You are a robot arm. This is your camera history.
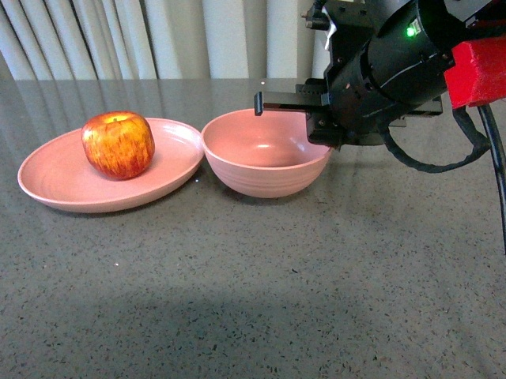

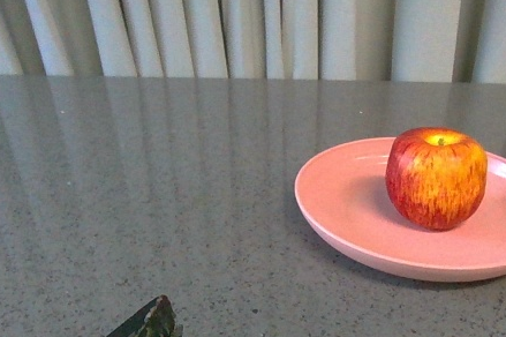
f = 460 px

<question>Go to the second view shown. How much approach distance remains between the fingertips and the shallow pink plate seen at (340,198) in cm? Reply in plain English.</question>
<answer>Close to 24.6 cm.</answer>
